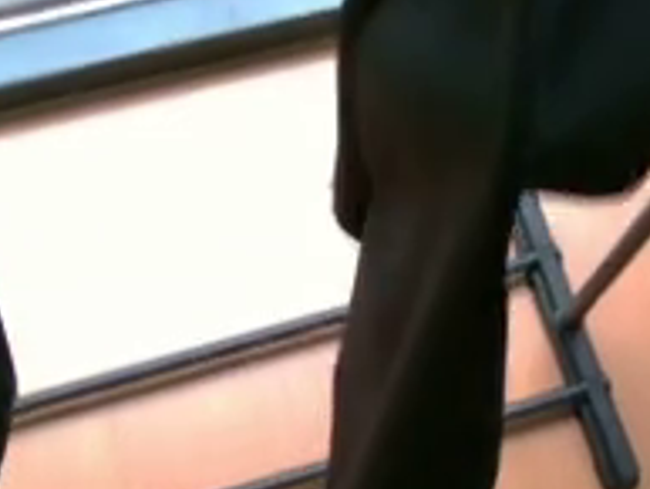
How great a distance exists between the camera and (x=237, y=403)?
47.88 inches

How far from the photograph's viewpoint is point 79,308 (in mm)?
1256

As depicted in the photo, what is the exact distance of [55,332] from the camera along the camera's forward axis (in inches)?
48.96

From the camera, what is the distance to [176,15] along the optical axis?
1349mm

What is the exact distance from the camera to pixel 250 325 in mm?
1252

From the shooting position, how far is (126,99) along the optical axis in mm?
1368

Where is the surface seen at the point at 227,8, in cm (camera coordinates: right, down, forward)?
(-11.4, -27.7, 135.3)

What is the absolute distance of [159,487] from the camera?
1.18 m

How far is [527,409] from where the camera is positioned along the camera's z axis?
1206mm

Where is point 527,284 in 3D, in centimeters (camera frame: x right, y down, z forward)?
(23.8, 4.9, 128.1)

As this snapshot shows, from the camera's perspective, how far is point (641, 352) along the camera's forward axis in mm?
1250
